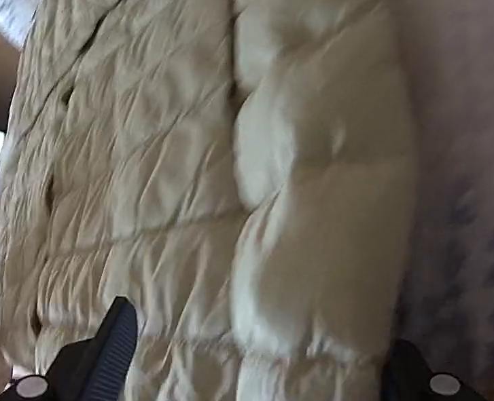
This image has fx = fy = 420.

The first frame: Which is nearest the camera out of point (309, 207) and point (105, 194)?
Point (309, 207).
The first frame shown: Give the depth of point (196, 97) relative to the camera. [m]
0.170m.
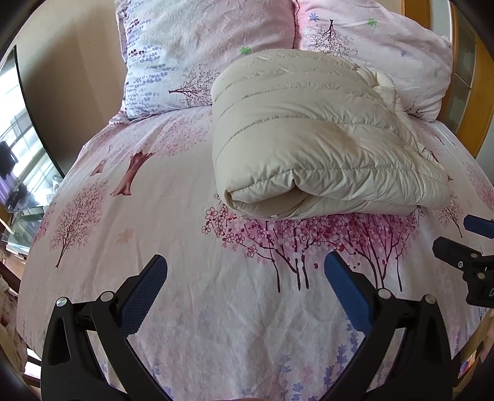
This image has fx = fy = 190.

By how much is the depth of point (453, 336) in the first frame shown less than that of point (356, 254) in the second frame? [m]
0.048m.
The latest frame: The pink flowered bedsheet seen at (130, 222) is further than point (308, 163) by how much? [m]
0.075m.
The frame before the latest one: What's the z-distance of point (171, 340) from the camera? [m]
0.144m.
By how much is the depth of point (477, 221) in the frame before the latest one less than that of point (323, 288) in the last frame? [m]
0.030m.
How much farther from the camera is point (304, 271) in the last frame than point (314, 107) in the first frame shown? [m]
0.032m.
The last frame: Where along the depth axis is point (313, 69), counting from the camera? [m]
0.175m.
